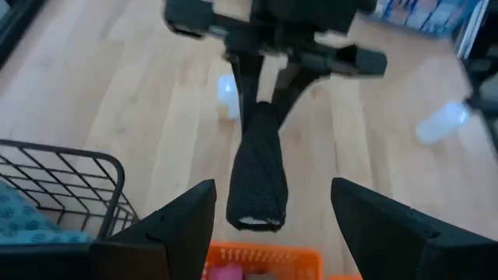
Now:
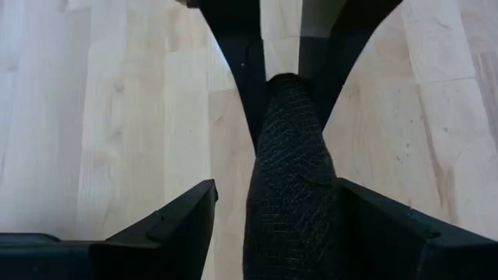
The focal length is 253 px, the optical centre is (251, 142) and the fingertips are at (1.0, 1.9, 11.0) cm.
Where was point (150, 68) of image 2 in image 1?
[161, 92]
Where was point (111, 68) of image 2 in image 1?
[130, 85]
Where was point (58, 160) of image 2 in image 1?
[65, 139]
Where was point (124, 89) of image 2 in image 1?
[136, 101]
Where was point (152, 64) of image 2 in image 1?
[163, 90]
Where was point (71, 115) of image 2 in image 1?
[86, 109]
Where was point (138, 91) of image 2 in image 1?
[147, 105]
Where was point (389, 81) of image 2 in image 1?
[319, 135]
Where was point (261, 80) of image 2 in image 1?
[253, 100]
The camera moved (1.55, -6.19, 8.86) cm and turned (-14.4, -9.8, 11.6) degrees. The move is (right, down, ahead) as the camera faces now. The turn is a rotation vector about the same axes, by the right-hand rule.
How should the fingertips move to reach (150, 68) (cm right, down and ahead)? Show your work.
Same point in image 1: (161, 92)
Lens distortion: small
Corrected for the turn = (161, 92) rotated by (14.4, 9.8, -11.6) degrees = (188, 42)
Shift in x = 188 - 150 = 38 px
Pixels from centre = 188 - 251 = -63 px
Depth = (focal length × move right - pixels from centre × move ahead) / shift = (253 × 1.55 - (-63) × 8.86) / 38 = (392.15 - (-558.18)) / 38 = 950.33 / 38 = 25.0 cm
Right of the camera = (x - centre x) × depth / focal length = (150 - 251) × 25.0 / 253 = -10.0 cm
Down from the camera = (y - centre y) × depth / focal length = (68 - 142) × 25.0 / 253 = -7.3 cm
From the fingertips = (right, down, depth) - fingertips = (-10.0, -7.3, 25.0) - (1.0, 1.9, 11.0) = (-11.0, -9.2, 14.0) cm
Would the fingertips close on that exact spot? no
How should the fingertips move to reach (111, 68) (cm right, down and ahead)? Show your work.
Same point in image 1: (130, 85)
Lens distortion: small
Corrected for the turn = (130, 85) rotated by (14.4, 9.8, -11.6) degrees = (157, 42)
Shift in x = 157 - 111 = 46 px
Pixels from centre = 157 - 251 = -94 px
Depth = (focal length × move right - pixels from centre × move ahead) / shift = (253 × 1.55 - (-94) × 8.86) / 46 = (392.15 - (-832.84)) / 46 = 1224.99 / 46 = 26.6 cm
Right of the camera ≈ -14.9 cm
Down from the camera ≈ -7.9 cm
From the fingertips = (right, down, depth) - fingertips = (-14.9, -7.9, 26.6) - (1.0, 1.9, 11.0) = (-15.9, -9.8, 15.6) cm
Would the fingertips close on that exact spot? no
